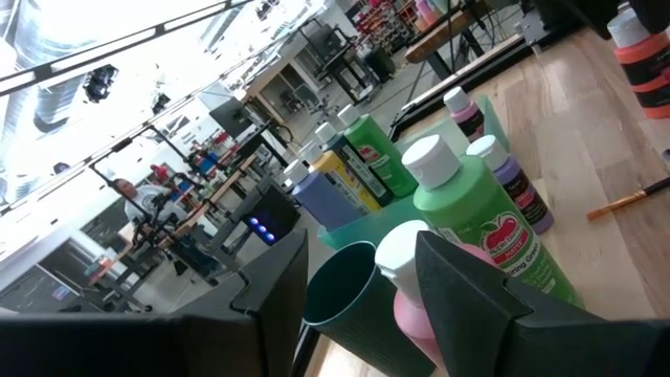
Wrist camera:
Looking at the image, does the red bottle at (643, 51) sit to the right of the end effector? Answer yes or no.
Yes
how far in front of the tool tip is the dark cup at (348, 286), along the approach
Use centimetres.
16.3 cm
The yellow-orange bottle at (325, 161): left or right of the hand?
Left
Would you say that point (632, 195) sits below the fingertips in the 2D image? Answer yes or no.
No
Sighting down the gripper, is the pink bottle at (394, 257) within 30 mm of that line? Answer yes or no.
Yes
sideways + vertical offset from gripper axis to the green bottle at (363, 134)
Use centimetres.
2.7 cm to the right and 3.5 cm down
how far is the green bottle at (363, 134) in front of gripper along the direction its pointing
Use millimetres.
400 mm
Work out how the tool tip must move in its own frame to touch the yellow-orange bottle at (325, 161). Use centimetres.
2.9 cm to the left, 6.8 cm down and 36.8 cm forward
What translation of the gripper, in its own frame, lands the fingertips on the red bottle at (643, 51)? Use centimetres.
24.5 cm to the right, 7.0 cm up and 20.9 cm forward
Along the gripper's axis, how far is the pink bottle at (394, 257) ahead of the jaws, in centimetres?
1.8 cm
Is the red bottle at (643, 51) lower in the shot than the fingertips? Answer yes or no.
No
